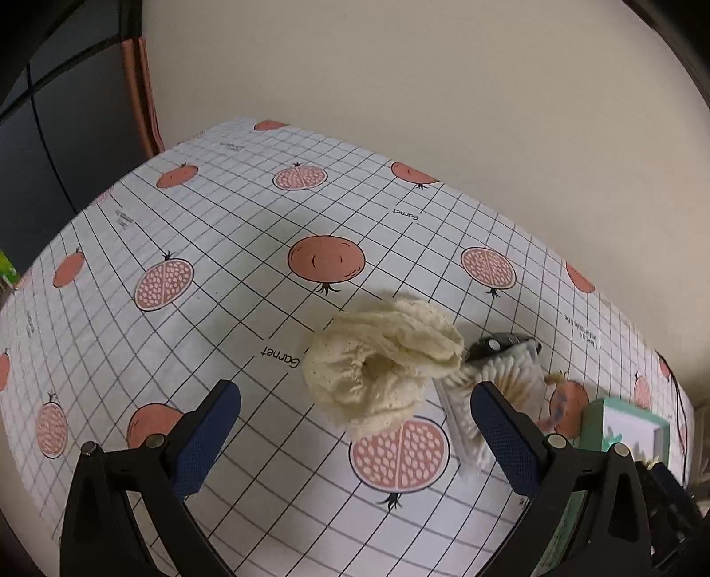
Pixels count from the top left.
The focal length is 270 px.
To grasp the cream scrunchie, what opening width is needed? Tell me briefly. About 83 mm across.
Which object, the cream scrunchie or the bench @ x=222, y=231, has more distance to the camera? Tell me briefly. The bench is the more distant one.
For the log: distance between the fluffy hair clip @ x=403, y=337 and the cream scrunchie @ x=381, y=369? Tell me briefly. Looks like 24 mm.
